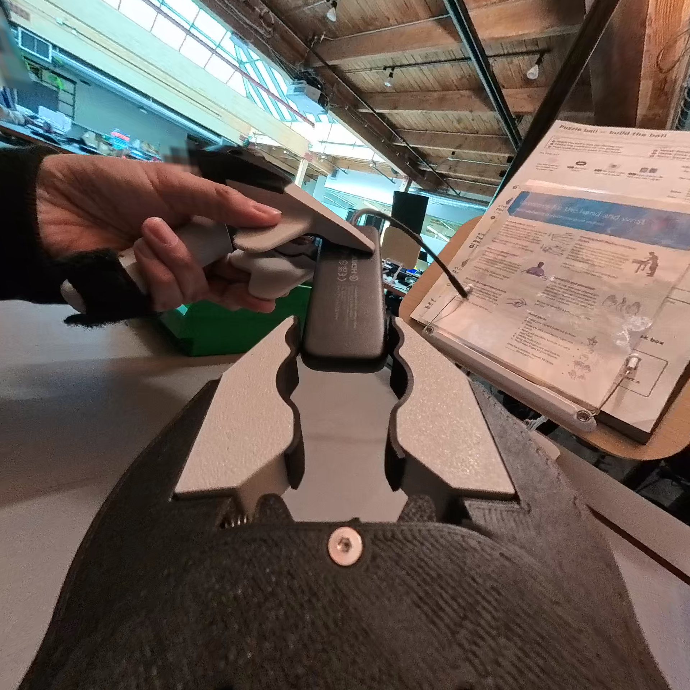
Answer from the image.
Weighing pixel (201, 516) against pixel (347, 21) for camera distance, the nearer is pixel (201, 516).
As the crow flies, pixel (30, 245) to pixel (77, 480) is 12.7 centimetres.
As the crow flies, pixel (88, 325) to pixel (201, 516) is 15.9 centimetres.
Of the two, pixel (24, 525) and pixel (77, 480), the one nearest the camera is pixel (24, 525).
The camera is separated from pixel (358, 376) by 43.8 centimetres.
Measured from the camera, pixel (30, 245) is 14.2 centimetres away.
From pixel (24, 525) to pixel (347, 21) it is 577.4 centimetres.
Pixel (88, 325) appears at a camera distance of 16.0 centimetres.
